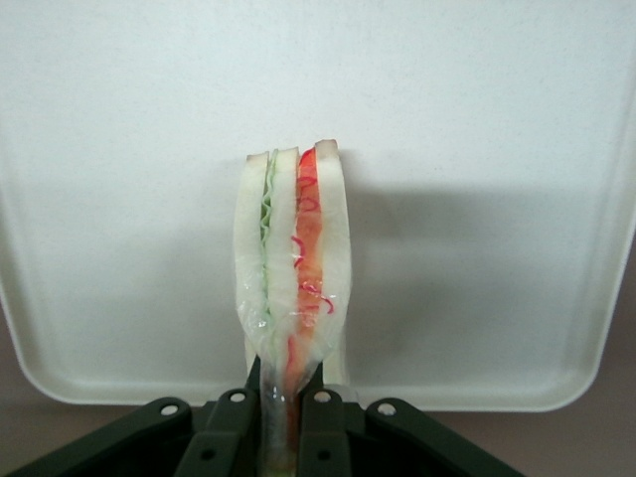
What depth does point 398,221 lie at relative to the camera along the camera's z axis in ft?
0.752

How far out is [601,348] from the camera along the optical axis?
0.247 metres

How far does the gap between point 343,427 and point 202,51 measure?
0.195m

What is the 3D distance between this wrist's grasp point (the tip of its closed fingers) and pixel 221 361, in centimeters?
11.9

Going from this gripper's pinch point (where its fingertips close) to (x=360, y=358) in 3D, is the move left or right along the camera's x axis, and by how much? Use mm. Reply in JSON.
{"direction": "right", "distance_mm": 39}

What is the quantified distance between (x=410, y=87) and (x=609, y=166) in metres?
0.121

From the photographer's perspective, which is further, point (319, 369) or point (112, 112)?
point (112, 112)

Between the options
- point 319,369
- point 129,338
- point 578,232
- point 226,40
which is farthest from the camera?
point 129,338

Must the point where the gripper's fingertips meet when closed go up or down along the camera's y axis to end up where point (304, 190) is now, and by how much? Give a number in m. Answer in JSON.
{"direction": "up", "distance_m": 0.075}

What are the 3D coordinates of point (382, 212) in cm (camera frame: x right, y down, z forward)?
(3.6, -1.9, 22.8)

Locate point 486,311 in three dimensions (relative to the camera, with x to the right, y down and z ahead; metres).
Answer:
(0.106, 0.043, 0.246)

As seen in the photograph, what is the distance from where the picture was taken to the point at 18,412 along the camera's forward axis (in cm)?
28.4

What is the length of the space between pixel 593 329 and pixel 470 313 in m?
0.080

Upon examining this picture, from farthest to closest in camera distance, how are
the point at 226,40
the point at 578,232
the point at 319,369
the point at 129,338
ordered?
the point at 129,338 → the point at 578,232 → the point at 226,40 → the point at 319,369

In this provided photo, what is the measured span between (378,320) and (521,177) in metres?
0.121

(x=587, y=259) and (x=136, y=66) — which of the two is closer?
(x=136, y=66)

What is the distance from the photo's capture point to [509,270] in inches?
9.33

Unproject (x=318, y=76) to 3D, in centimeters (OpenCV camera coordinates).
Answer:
(-0.1, -9.0, 20.6)

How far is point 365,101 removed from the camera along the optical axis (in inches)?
8.23

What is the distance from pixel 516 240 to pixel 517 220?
0.013 metres

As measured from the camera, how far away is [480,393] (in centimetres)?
26.4

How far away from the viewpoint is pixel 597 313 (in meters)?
0.242

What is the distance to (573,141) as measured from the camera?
0.212 meters

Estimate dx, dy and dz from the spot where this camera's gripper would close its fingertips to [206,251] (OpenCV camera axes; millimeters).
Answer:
(-59, -47, 76)

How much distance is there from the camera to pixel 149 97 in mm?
212

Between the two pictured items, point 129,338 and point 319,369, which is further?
point 129,338
